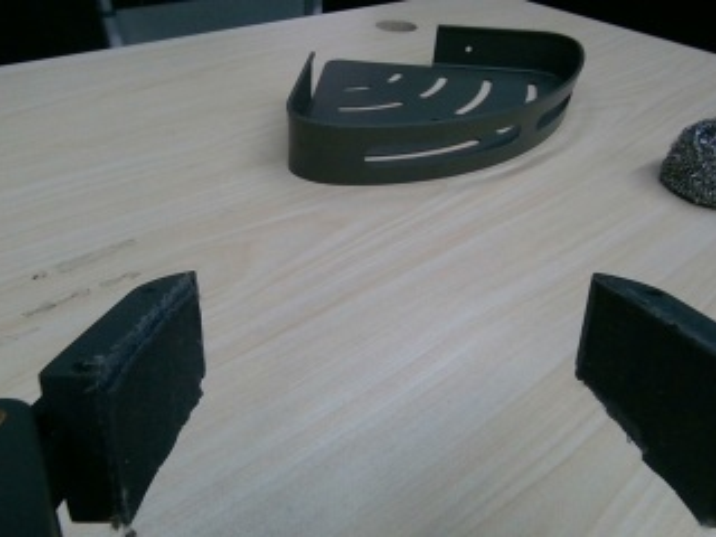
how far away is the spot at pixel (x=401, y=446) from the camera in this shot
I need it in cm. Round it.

18 centimetres or so.

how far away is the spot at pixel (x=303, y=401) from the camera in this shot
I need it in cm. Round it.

Estimated at 19 centimetres.

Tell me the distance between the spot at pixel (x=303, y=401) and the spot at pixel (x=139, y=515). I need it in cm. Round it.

Roughly 7 centimetres.

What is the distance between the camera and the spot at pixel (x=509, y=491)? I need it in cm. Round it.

Roughly 17 centimetres.

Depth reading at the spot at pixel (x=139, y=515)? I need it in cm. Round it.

The camera is 16 centimetres from the spot at pixel (x=139, y=515).

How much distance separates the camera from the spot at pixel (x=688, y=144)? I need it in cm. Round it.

Maybe 31 centimetres.

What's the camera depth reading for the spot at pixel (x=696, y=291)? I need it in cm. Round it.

The spot at pixel (x=696, y=291) sits about 25 centimetres away.

